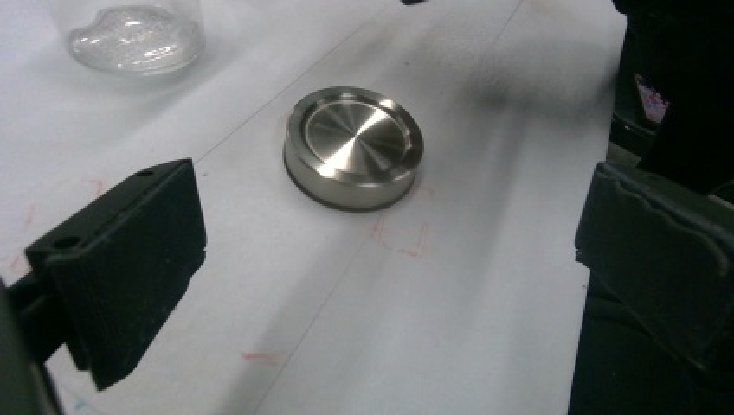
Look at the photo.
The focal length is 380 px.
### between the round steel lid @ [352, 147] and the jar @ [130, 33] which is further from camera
jar

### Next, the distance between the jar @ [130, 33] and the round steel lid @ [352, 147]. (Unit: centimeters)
16.0

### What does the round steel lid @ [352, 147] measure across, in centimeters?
6.7

